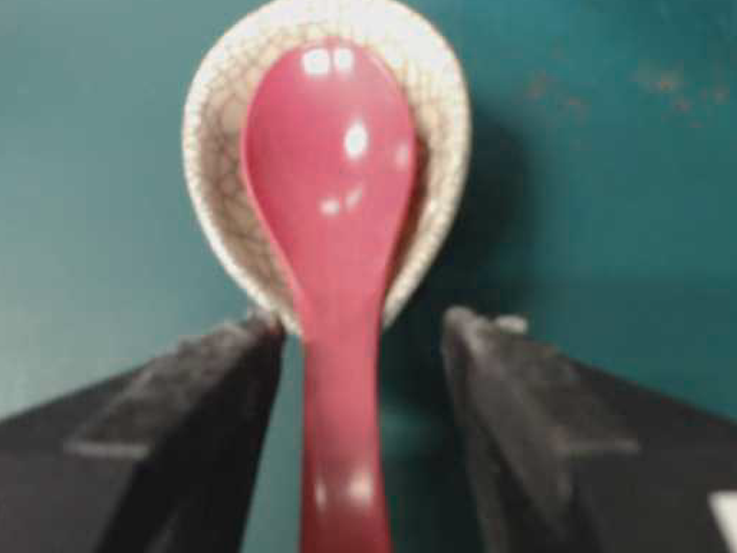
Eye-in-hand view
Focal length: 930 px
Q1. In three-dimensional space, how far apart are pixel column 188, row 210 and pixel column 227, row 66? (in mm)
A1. Roughly 37 mm

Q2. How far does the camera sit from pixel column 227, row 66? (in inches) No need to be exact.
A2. Roughly 8 in

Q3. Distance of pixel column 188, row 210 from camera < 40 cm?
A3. Yes

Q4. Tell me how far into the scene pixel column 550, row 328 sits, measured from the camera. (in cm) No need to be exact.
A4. Roughly 21 cm

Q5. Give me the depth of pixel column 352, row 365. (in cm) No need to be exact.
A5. Roughly 17 cm

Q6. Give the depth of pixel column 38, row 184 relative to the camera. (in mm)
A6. Roughly 239 mm

